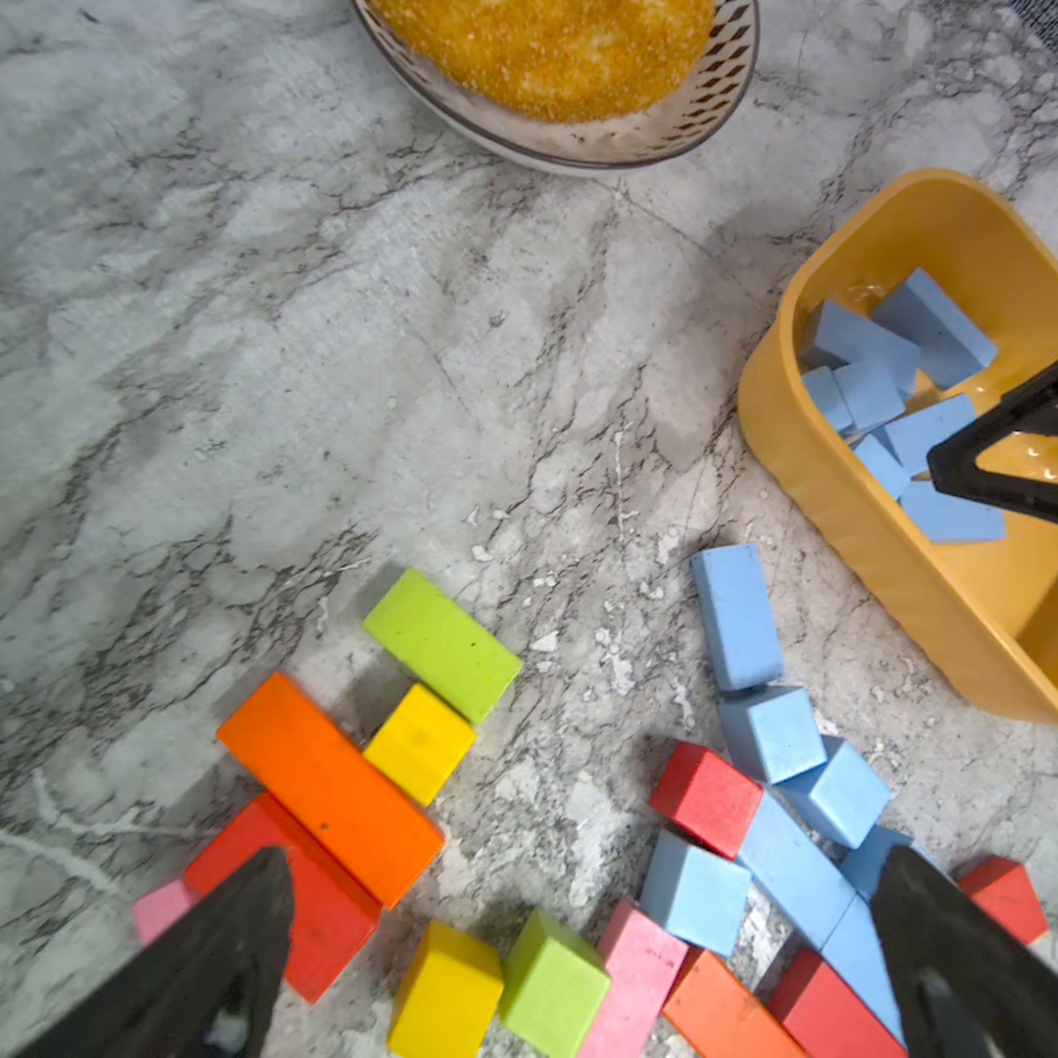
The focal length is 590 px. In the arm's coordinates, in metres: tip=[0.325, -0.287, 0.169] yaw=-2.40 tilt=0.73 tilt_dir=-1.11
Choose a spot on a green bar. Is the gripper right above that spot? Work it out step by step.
Green bar: pixel (458, 659)
Where the gripper would land: (483, 762)
Gap right in the image: about -0.012 m
Gap up in the image: about 0.037 m
Image right, in the arm's axes = (cos(yaw), sin(yaw)) = (cos(-2.40), sin(-2.40)) = (-0.737, -0.675)
Image up, in the arm's axes = (-sin(yaw), cos(yaw)) = (0.675, -0.737)
Move = gap right * image right + gap up * image up = -0.012 * (-0.737, -0.675) + 0.037 * (0.675, -0.737) = (0.034, -0.019) m
New position = tip + move = (0.325, -0.287) + (0.034, -0.019) = (0.359, -0.306) m
Length of the move = sqrt(0.034^2 + (-0.019)^2) = 0.039 m
Lined up (within 0.02 m)? 0.039 >= 0.02, so no
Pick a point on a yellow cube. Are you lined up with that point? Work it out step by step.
Yellow cube: pixel (422, 743)
Where the gripper would land: (483, 762)
Gap right in the image: about -0.024 m
Gap up in the image: about 0.009 m
Image right, in the arm's axes = (cos(yaw), sin(yaw)) = (cos(-2.40), sin(-2.40)) = (-0.737, -0.675)
Image up, in the arm's axes = (-sin(yaw), cos(yaw)) = (0.675, -0.737)
Move = gap right * image right + gap up * image up = -0.024 * (-0.737, -0.675) + 0.009 * (0.675, -0.737) = (0.024, 0.010) m
New position = tip + move = (0.325, -0.287) + (0.024, 0.010) = (0.349, -0.277) m
Length of the move = sqrt(0.024^2 + 0.010^2) = 0.026 m
Lined up (within 0.02 m)? 0.026 >= 0.02, so no
